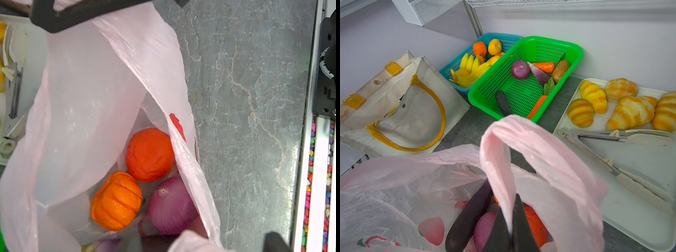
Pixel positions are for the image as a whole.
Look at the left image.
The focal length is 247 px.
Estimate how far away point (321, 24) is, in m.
0.493
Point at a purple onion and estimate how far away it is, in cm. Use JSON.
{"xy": [171, 206], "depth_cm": 32.9}
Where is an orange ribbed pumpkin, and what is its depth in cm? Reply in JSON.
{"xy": [116, 201], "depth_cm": 34.2}
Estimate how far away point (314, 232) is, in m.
0.369
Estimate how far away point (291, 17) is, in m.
0.504
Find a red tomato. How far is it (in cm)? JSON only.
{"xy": [150, 154], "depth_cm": 36.0}
